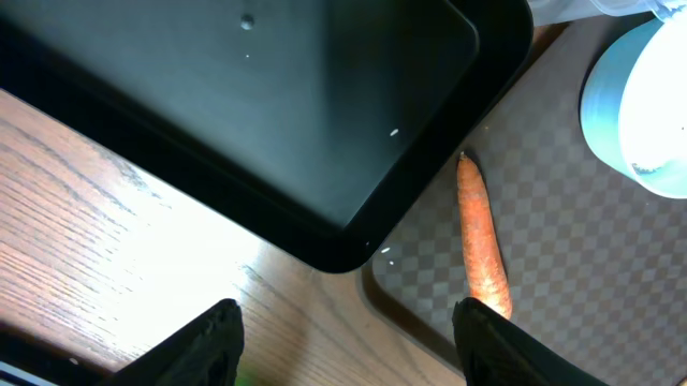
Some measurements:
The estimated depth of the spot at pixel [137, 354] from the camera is 25.5 cm.
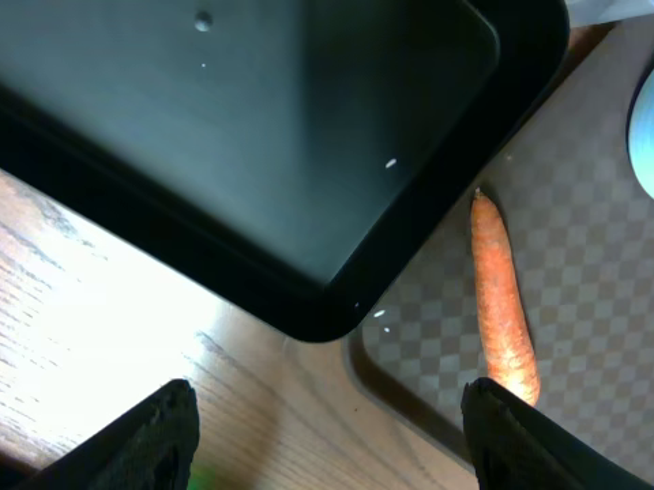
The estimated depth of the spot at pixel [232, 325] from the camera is 24.7 cm.
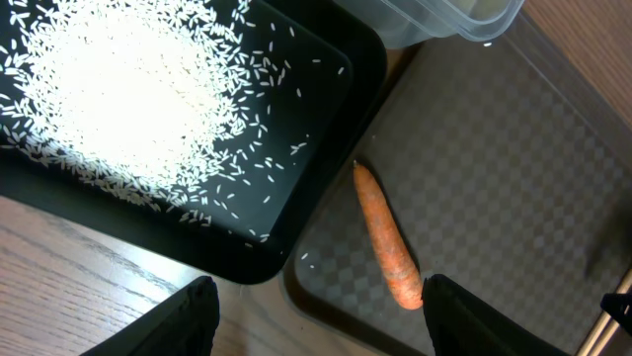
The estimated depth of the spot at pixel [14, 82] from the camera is 19.6 cm.
